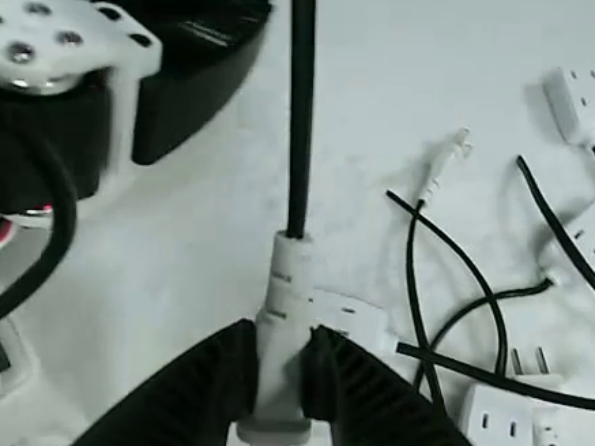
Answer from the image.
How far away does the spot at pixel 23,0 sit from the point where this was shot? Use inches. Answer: 5.4 inches
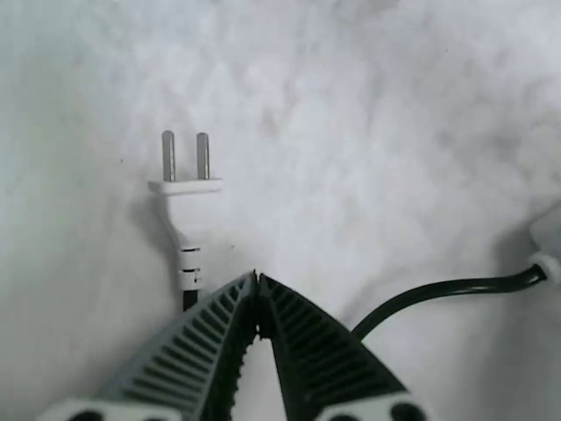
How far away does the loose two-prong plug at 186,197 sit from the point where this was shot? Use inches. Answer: 4.6 inches
